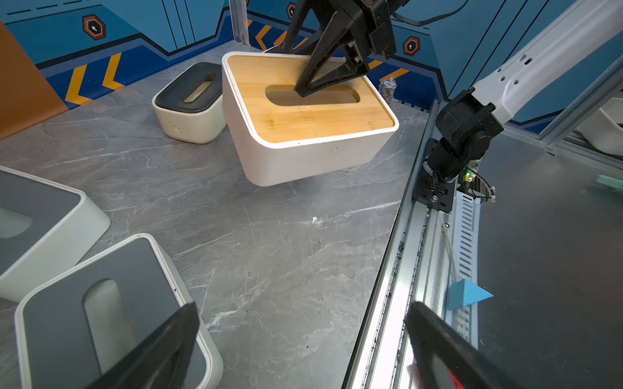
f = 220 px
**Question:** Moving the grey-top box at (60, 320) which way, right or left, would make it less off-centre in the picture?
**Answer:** right

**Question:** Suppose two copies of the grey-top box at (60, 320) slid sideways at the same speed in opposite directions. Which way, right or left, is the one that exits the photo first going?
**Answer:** left

